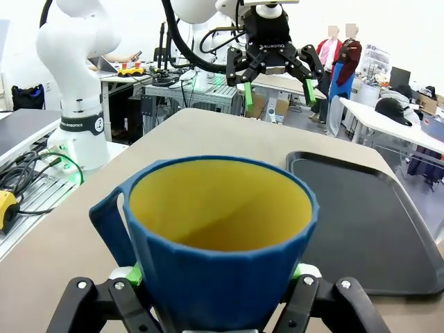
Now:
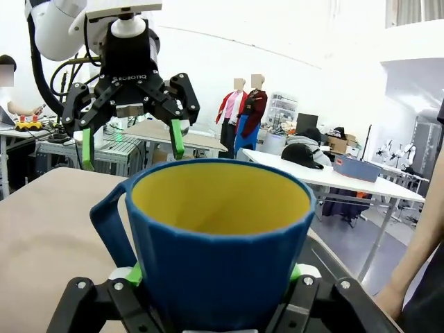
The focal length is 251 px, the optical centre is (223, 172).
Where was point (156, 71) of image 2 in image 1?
[290, 41]
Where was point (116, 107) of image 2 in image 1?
[266, 68]
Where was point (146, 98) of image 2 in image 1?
[287, 62]
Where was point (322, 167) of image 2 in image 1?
[410, 124]
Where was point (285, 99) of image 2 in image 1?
[379, 51]
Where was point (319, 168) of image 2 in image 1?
[408, 125]
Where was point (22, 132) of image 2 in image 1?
[125, 78]
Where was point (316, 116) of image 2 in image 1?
[409, 72]
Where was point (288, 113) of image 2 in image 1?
[382, 65]
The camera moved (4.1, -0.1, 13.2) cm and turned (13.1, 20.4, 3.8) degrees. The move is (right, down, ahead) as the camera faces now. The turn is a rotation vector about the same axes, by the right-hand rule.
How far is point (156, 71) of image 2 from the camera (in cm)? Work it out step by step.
In image 1: (290, 41)
Lens distortion: too large to triangulate
Depth ≈ 27.5 cm
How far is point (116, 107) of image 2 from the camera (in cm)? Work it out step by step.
In image 1: (266, 68)
Lens distortion: too large to triangulate
Depth ≈ 24.5 cm
